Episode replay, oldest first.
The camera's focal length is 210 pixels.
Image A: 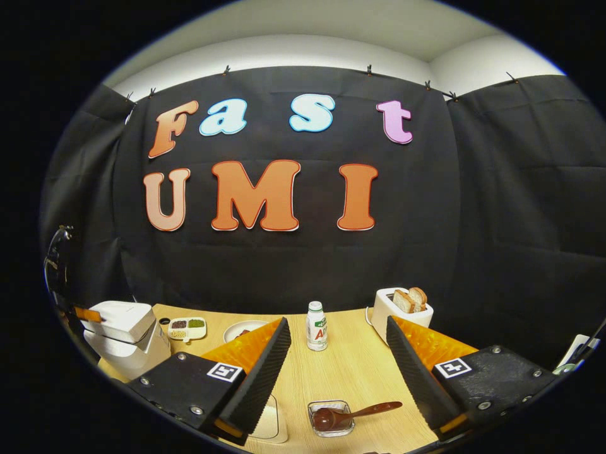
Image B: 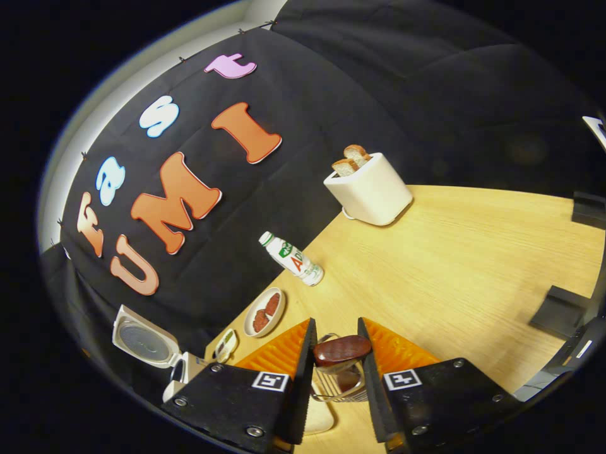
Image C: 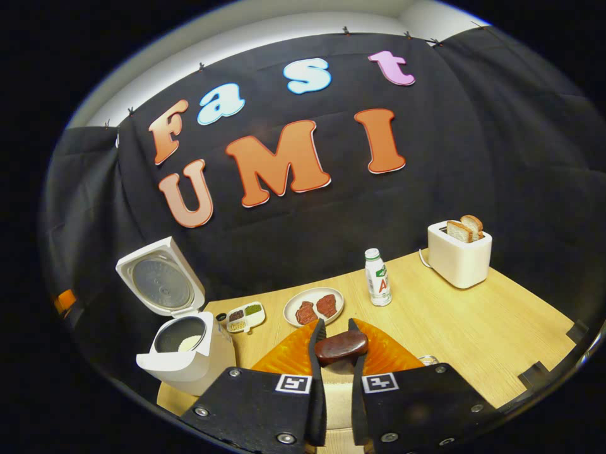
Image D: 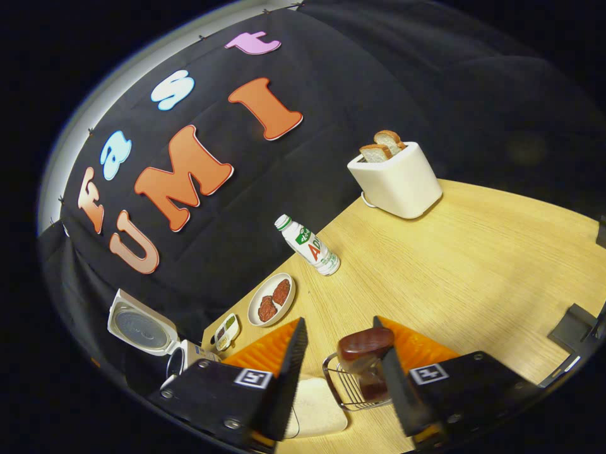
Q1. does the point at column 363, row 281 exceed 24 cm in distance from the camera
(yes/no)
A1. Yes.

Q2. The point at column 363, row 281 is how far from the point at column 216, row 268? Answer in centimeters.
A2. 68.6 cm.

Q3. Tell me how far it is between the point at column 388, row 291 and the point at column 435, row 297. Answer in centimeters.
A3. 9.0 cm.

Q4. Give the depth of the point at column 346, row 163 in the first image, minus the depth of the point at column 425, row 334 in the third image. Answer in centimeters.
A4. 48.0 cm.

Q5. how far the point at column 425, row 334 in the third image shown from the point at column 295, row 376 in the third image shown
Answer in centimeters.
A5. 44.4 cm.

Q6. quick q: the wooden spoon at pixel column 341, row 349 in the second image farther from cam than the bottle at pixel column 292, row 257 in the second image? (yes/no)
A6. No.

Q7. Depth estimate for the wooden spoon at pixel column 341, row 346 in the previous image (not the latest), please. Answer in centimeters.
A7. 9.1 cm.

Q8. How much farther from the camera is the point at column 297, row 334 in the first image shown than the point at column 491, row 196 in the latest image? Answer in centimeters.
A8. 35.3 cm.

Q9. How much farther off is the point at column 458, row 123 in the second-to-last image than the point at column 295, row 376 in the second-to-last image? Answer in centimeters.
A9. 57.6 cm.

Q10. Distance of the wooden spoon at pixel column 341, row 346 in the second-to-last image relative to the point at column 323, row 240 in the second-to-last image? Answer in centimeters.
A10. 78.5 cm.

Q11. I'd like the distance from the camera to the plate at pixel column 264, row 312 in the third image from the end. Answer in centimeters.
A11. 58.6 cm.

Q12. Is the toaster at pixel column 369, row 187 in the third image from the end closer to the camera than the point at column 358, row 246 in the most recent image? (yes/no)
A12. Yes.

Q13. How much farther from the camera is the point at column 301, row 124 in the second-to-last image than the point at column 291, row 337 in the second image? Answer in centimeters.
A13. 60.9 cm.

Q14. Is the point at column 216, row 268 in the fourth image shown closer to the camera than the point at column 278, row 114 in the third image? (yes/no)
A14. No.

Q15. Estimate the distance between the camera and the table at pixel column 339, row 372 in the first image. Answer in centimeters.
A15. 40.0 cm.

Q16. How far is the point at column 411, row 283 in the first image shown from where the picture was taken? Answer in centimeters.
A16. 89.8 cm.

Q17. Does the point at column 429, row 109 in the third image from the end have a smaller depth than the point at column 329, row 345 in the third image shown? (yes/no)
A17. No.

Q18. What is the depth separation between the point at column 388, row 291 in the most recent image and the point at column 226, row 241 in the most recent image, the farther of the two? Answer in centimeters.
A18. 48.7 cm.

